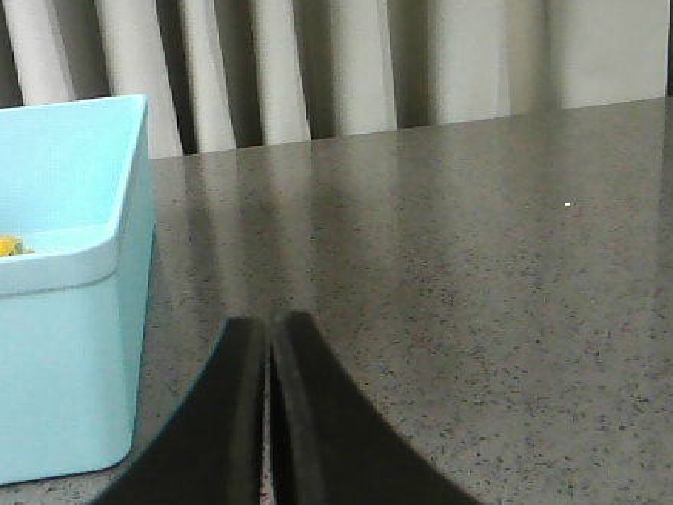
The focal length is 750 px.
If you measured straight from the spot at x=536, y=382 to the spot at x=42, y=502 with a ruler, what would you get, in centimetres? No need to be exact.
22 centimetres
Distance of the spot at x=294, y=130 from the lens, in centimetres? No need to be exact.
78 centimetres
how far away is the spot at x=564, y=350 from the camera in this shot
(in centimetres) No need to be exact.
38 centimetres
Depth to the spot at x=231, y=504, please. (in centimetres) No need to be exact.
7 centimetres
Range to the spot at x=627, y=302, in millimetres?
419 millimetres
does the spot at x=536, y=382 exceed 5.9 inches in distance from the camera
yes
